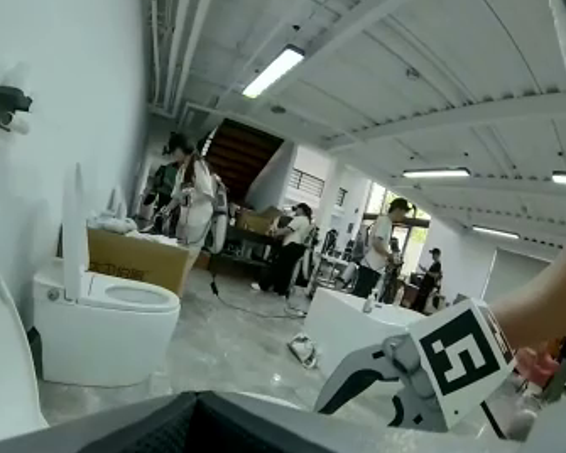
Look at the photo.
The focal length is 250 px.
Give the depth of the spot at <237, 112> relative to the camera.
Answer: 422.9 centimeters.
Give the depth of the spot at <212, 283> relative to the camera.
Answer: 325.8 centimeters.
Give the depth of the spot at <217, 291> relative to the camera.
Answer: 302.5 centimeters.
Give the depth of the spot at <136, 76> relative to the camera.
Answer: 227.6 centimeters.
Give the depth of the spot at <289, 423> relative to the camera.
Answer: 7.5 centimeters.
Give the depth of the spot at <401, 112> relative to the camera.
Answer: 348.1 centimeters.
